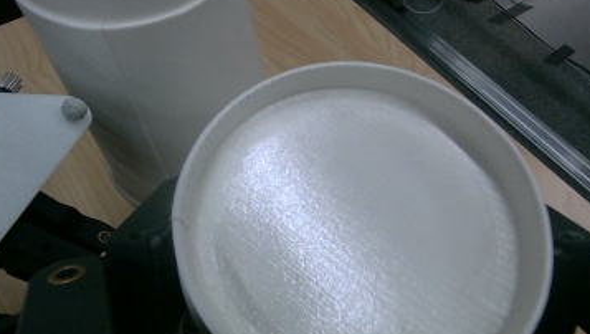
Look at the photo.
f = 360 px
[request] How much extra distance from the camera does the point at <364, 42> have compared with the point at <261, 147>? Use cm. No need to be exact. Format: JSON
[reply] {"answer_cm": 34}
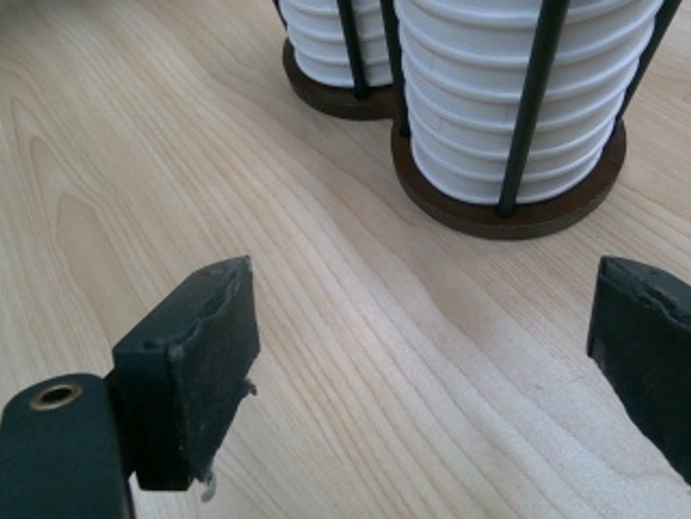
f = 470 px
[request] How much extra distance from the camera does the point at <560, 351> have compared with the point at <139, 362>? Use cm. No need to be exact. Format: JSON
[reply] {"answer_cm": 11}
